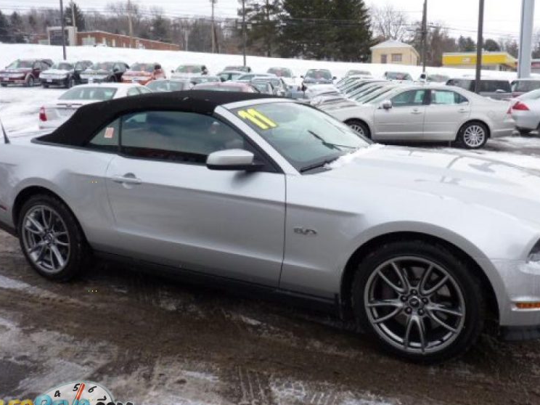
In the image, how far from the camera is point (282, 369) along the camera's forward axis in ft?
10.5

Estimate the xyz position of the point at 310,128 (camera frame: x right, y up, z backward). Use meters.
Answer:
(0.32, 0.58, -4.17)

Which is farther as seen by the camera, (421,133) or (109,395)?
(421,133)

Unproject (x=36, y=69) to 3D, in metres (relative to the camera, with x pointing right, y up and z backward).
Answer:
(-14.44, 8.26, -33.70)

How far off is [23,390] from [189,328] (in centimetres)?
107

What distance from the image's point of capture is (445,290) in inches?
122

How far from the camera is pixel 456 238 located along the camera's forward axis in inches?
116

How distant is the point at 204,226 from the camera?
146 inches

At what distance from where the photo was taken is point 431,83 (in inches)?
539

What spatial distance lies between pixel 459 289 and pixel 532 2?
104 feet

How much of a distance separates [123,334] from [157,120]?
156 centimetres

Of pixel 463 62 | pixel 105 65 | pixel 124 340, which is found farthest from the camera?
pixel 463 62

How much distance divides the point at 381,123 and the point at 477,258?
33.7 ft

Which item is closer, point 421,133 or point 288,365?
point 288,365

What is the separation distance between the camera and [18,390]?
3.06 metres

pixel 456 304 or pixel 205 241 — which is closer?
pixel 456 304

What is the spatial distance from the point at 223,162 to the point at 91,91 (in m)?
11.0

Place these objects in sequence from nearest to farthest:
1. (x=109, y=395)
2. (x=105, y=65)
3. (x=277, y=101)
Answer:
(x=109, y=395) < (x=277, y=101) < (x=105, y=65)

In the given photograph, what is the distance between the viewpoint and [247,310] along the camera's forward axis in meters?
4.00

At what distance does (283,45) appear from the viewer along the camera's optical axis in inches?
2787

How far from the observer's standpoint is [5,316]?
13.0 feet

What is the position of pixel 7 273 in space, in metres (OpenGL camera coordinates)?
(-2.30, -0.62, -4.82)

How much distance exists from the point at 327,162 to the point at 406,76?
114ft
